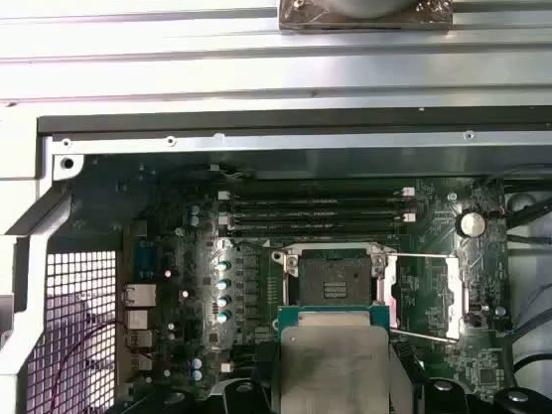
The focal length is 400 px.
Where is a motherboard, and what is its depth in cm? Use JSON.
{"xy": [226, 249], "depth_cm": 32.7}
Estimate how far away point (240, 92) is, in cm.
36.2
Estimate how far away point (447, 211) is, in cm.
32.6
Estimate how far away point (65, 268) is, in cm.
23.3
